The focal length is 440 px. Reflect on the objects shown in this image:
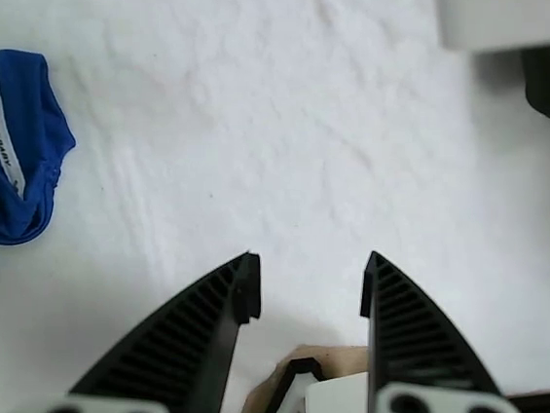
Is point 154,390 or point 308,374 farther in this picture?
point 308,374

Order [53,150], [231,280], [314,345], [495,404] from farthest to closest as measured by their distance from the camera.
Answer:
[314,345]
[53,150]
[231,280]
[495,404]

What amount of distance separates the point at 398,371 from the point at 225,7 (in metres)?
0.16

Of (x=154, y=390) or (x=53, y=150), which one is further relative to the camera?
(x=53, y=150)

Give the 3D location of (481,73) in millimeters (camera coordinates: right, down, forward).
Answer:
(91, -59, 194)

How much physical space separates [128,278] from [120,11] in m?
0.13

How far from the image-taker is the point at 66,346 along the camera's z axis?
26.0 cm

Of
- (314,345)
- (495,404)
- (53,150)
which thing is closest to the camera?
(495,404)

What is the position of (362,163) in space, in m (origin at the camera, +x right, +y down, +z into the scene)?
(0.042, -0.021, 0.212)

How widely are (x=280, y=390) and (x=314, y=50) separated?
19.5 centimetres

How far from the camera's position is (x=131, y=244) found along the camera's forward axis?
233mm

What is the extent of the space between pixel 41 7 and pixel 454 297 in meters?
0.24

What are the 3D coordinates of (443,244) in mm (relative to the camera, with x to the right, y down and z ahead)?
(88, 19, 228)

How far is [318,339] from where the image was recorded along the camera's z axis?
254 mm

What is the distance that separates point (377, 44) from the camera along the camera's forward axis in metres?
0.19

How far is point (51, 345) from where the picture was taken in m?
0.26

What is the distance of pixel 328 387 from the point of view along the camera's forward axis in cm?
22.9

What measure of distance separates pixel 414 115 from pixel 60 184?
0.572 feet

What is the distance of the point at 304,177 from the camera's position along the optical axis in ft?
0.71

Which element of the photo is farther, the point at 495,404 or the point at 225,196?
the point at 225,196

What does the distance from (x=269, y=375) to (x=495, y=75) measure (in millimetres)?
202

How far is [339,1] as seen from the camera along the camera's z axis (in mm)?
185

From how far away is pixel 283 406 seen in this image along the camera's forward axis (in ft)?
0.87
